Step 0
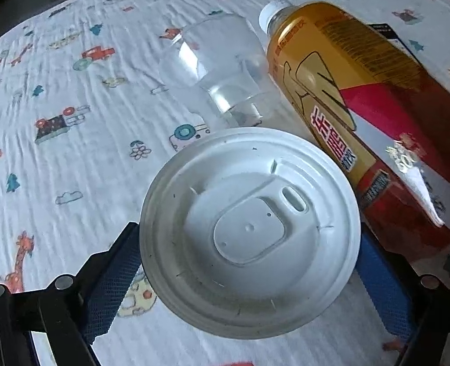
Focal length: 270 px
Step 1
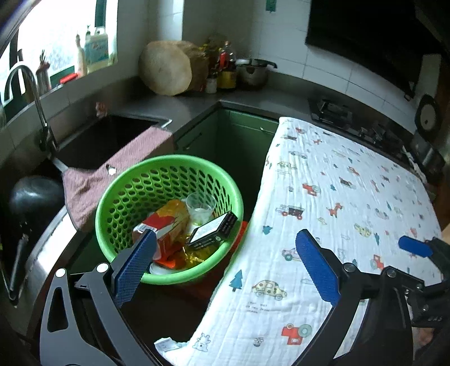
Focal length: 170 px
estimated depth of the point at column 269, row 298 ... 19 cm.
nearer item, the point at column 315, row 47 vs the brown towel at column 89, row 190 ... The brown towel at column 89, row 190.
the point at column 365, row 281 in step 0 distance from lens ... 9 cm.
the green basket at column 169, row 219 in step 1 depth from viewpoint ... 32 cm.
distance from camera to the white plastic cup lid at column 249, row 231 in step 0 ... 12 cm.
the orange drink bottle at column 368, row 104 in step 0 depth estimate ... 9 cm.
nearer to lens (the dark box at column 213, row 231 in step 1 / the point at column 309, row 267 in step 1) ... The point at column 309, row 267 in step 1.
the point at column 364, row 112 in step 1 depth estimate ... 88 cm.
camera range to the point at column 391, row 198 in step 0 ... 9 cm.
